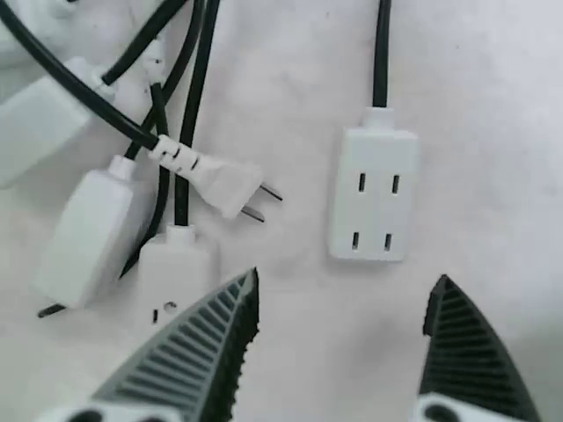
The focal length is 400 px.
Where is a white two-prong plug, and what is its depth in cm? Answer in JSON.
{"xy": [222, 182], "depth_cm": 14.8}
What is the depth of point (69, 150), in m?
0.164
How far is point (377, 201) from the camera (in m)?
0.154
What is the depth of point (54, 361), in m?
0.196
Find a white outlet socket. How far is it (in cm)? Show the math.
Pixel: (374, 195)
Edges: (362, 259), (384, 108)
Size in the image = sqrt((384 - 362)^2 + (259 - 108)^2) = 153 px
True size: about 6.0 cm
Distance from the camera = focal length * true size / size in the image = 400 * 6.0 / 153 = 15.7 cm
